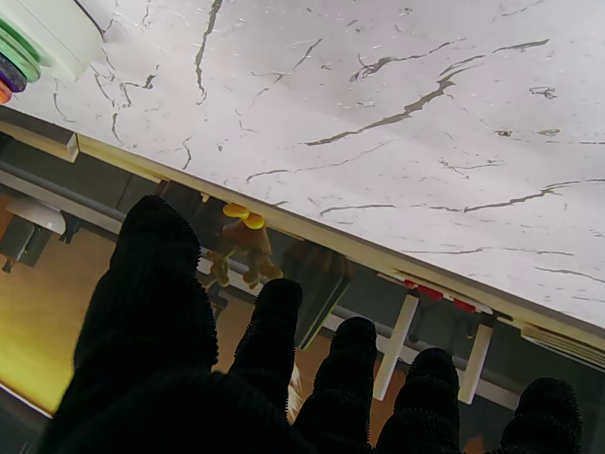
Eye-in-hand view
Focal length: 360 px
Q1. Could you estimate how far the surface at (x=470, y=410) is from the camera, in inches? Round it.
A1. 22 inches.

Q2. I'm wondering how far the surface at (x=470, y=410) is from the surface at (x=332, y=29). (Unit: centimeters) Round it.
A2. 62 centimeters.

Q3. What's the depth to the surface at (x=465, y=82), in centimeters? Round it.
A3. 14 centimeters.

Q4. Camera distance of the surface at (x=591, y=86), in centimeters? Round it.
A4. 11 centimeters.

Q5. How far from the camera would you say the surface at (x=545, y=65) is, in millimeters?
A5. 113 millimeters.

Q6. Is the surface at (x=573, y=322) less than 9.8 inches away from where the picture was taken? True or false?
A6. False.

